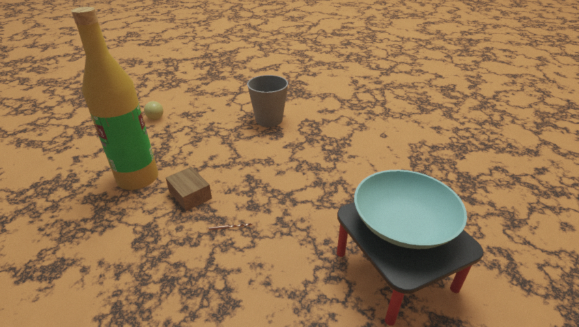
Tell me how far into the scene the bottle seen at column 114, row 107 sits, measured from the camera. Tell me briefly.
Its depth is about 56.6cm.

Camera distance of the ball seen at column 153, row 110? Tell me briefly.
The camera is 83.3cm from the ball seen at column 153, row 110.

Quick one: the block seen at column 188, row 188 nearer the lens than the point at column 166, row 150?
yes

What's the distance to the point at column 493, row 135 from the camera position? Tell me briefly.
The point at column 493, row 135 sits about 80.3cm away.

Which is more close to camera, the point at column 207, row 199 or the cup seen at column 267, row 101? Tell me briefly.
Pretty sure it's the point at column 207, row 199.

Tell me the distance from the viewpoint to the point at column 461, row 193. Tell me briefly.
About 65.3cm from the camera.

